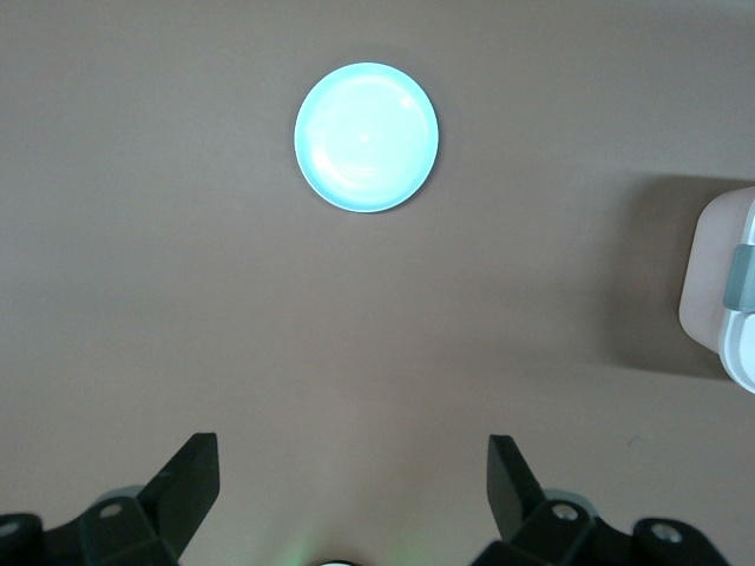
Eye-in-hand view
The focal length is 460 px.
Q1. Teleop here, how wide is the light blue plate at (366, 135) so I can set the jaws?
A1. 18.6 cm

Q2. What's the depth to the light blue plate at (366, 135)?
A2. 59.3 cm

